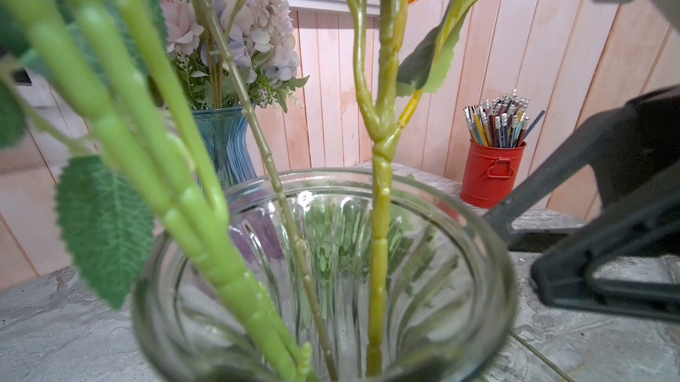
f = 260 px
Query: How far left or right should I steer the arm to line up with the tall vase located at x=221, y=123? Use centimetres.
Result: left by 11.9
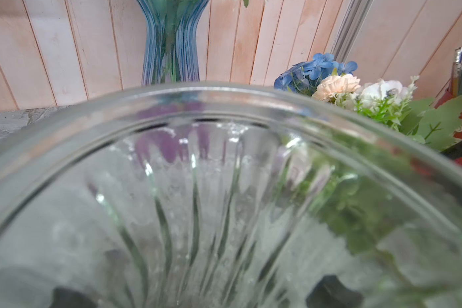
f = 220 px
Query: How far left or right should I steer the arm to line up with the blue vase? Use centimetres.
Result: left by 3.2
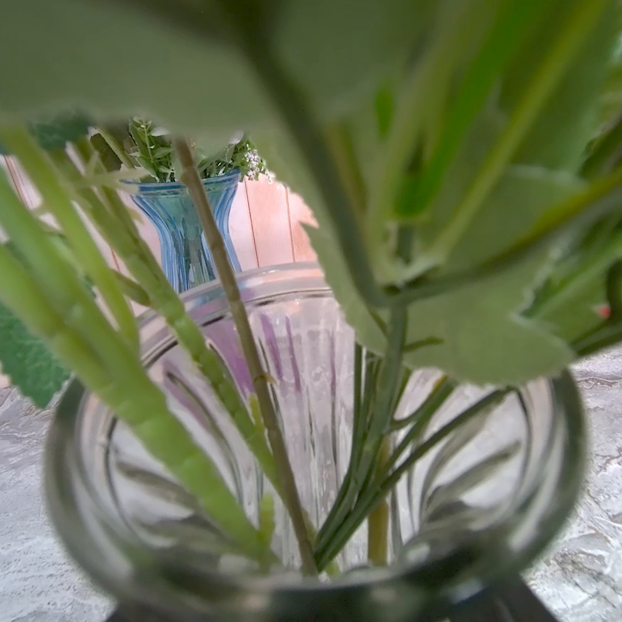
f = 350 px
Query: How far left or right should I steer the arm to line up with the tall vase located at x=163, y=201? Use centimetres.
Result: left by 12.9
